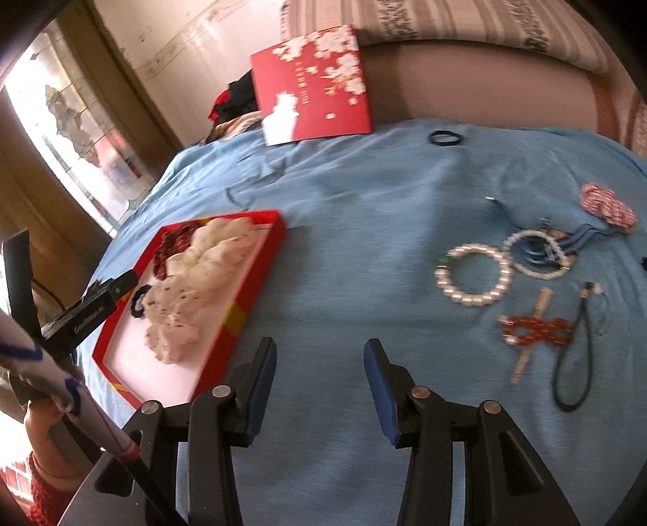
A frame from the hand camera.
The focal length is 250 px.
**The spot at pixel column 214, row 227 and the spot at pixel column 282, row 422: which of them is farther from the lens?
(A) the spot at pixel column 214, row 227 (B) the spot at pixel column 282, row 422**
(A)

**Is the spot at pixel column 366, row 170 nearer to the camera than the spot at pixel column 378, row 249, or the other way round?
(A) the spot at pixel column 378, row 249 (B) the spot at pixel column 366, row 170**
(A)

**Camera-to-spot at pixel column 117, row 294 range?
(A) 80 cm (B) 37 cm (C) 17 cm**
(C)

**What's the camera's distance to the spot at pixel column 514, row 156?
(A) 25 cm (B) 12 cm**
(A)

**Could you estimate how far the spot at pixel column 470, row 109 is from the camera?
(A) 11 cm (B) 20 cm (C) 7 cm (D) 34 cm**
(D)

